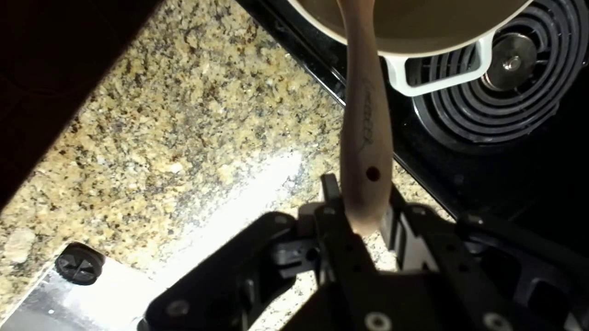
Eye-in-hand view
How far is the point at x=533, y=71 from me, looking through this camera?
Options: 82 cm | 19 cm | 39 cm | 173 cm
-> 39 cm
Which has the lower depth value, the point at x=56, y=59 or the point at x=67, y=229?
Options: the point at x=56, y=59 | the point at x=67, y=229
-> the point at x=67, y=229
In this picture, how far from the camera is the handle seen at x=366, y=120?
Options: 55 cm | 29 cm | 8 cm | 15 cm
-> 15 cm
Give me the range from the camera to the point at x=439, y=147.
Options: 157 cm | 43 cm | 301 cm | 82 cm
-> 43 cm
The point at x=2, y=81 — depth?
Options: 110 cm | 67 cm
-> 110 cm
Estimate depth: the point at x=448, y=84.
Options: 16 cm | 83 cm | 48 cm | 27 cm
-> 27 cm
How far away from the viewer does the point at x=366, y=271 sit?
Options: 3 cm | 5 cm | 2 cm | 9 cm
-> 9 cm
